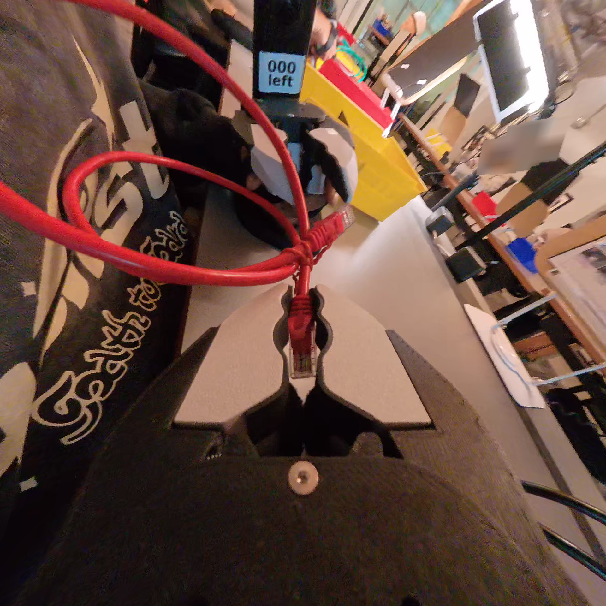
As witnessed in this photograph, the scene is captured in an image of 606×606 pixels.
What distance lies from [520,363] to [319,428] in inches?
24.17

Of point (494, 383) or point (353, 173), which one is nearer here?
point (353, 173)

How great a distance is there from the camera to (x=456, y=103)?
2367 mm

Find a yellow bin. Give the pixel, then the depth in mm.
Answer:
(370,154), 409 mm

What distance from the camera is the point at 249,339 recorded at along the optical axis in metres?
0.090

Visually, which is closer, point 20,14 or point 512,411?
point 20,14

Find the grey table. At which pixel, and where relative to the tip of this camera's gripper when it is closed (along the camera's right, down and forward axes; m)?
(393,295), offset (0.148, -0.004, 0.270)

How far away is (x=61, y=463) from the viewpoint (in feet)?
0.446

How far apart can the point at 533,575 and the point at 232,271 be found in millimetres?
110

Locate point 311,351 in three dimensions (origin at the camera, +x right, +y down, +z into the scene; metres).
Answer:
(0.004, 0.022, 0.116)

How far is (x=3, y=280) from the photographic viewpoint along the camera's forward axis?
0.091 metres

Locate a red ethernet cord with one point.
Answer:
(164, 269)

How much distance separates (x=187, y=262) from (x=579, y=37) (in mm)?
6988

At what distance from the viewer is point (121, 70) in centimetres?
17.3

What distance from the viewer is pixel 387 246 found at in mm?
511

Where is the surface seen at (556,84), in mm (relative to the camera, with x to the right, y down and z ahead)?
(617, -532, 618)

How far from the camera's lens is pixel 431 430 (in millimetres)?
62

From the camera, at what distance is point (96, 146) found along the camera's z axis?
14.8 centimetres

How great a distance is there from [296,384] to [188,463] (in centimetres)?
17.3
